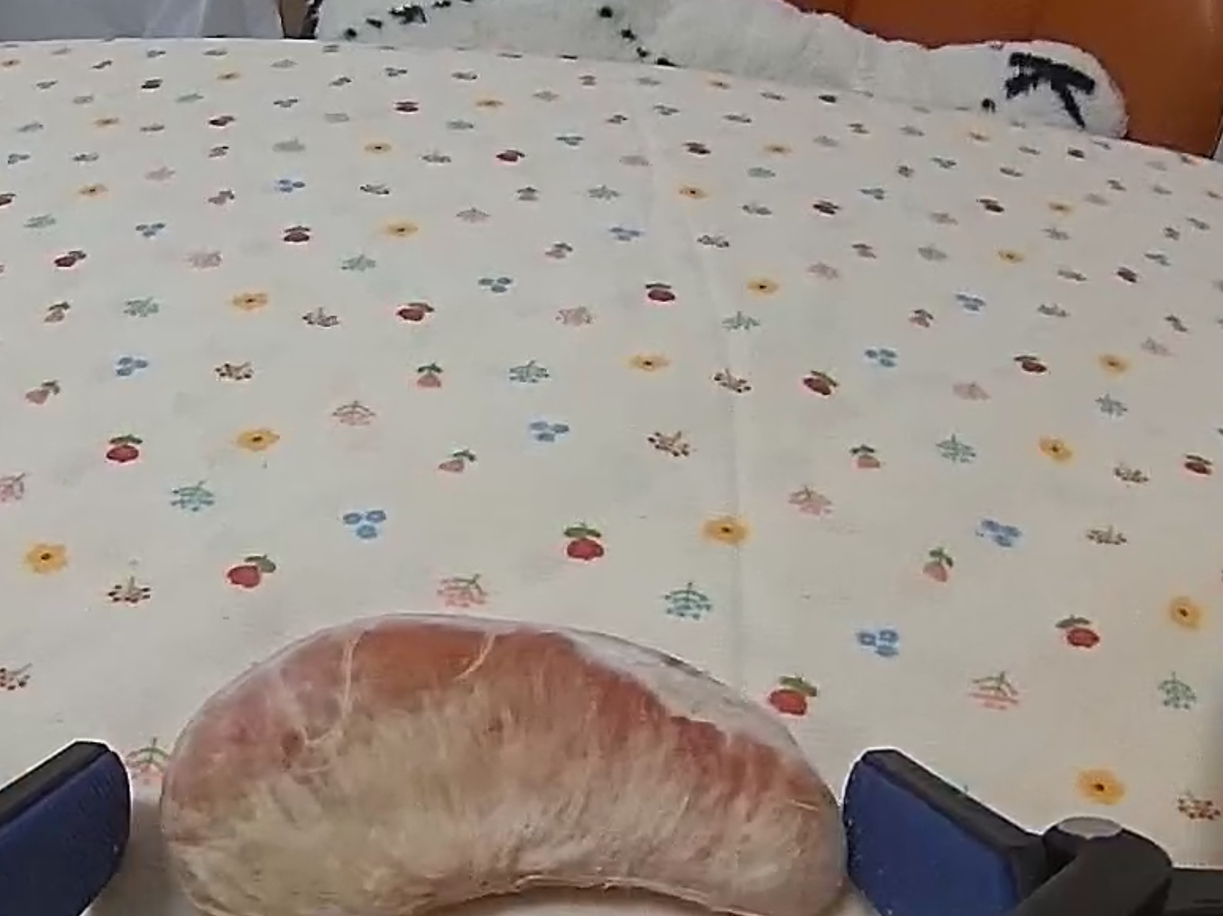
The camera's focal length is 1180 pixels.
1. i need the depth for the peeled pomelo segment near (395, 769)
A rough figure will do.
0.14 meters
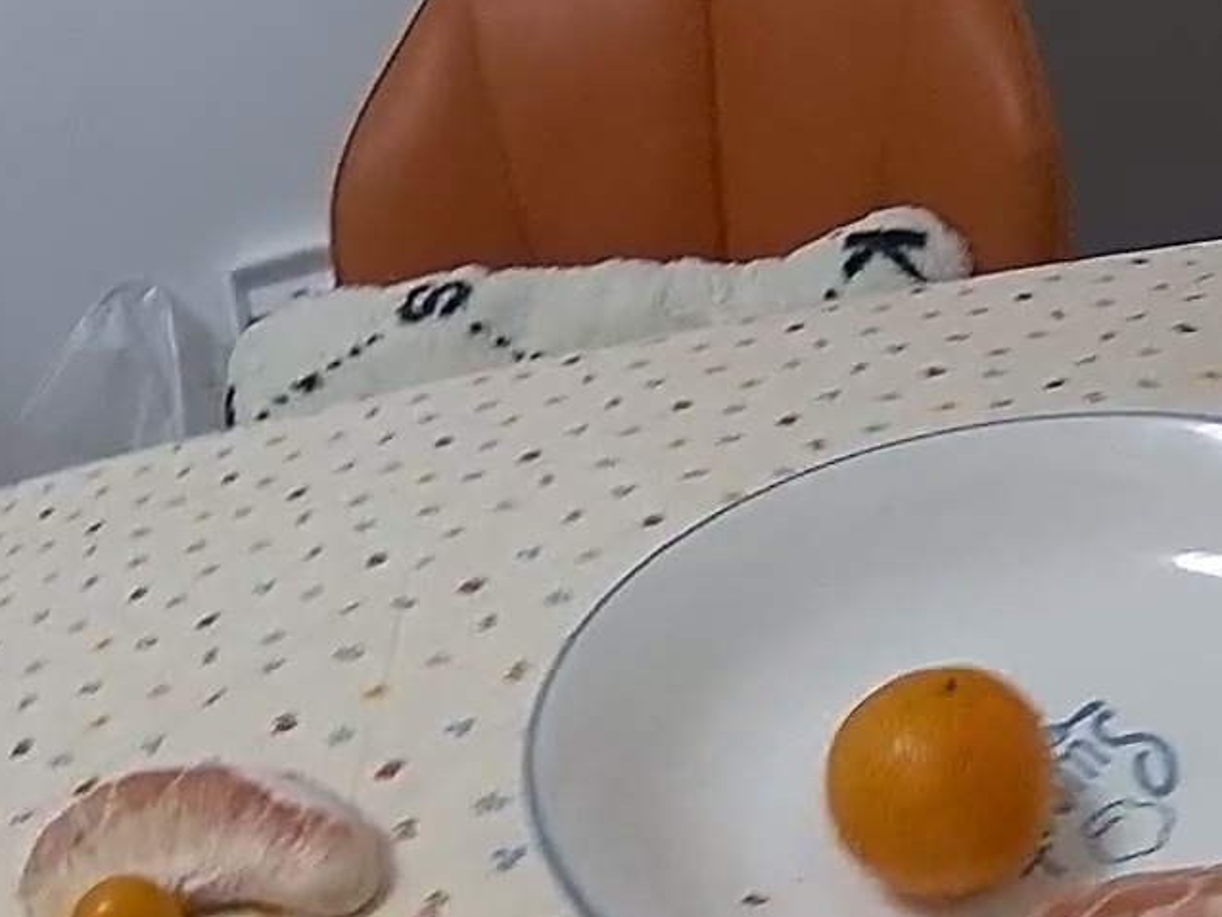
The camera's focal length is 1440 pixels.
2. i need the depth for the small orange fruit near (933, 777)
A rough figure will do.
0.24 meters
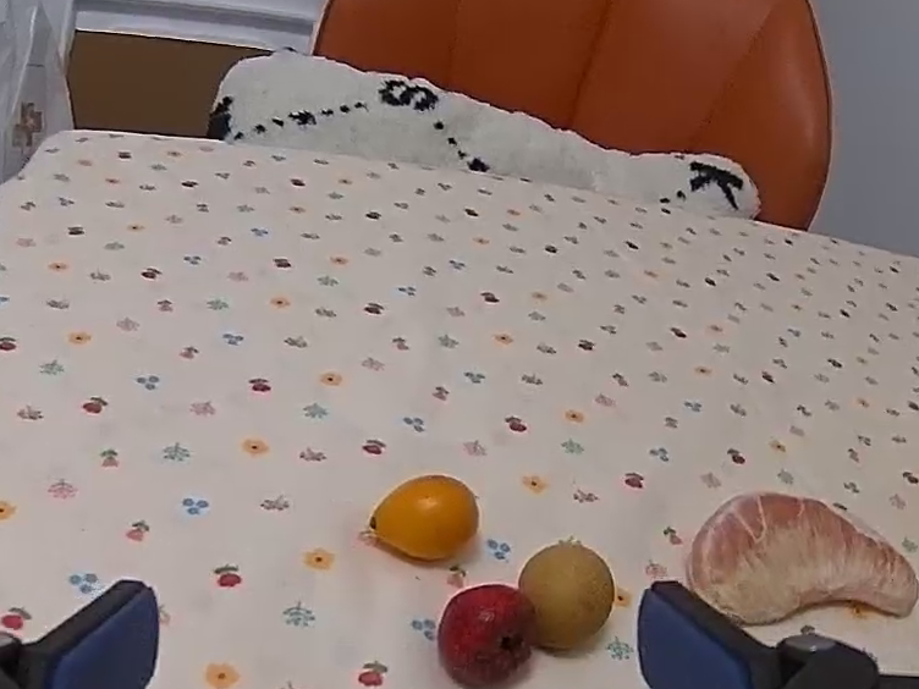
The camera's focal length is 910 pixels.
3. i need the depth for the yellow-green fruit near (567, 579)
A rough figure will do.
0.23 meters
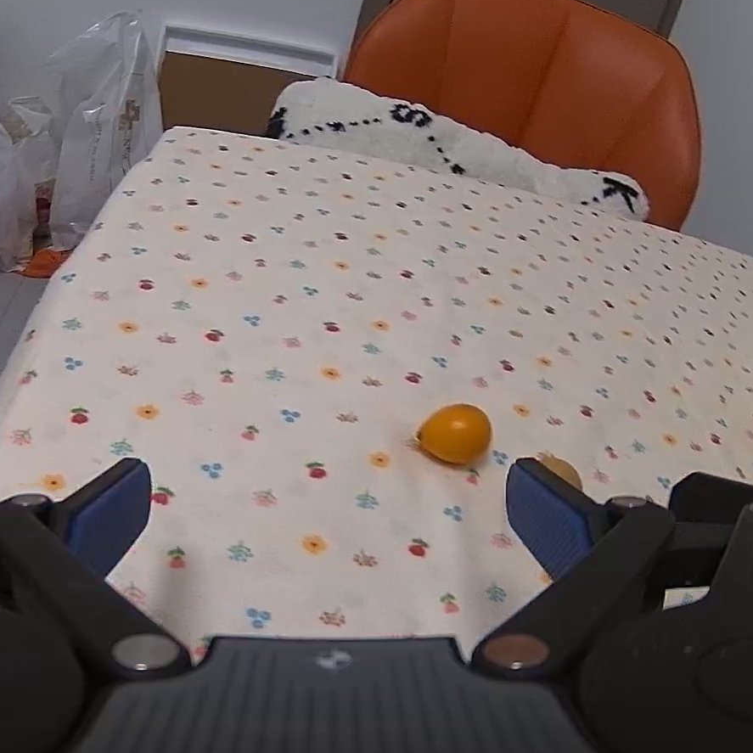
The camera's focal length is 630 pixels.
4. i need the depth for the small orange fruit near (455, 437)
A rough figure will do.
0.23 meters
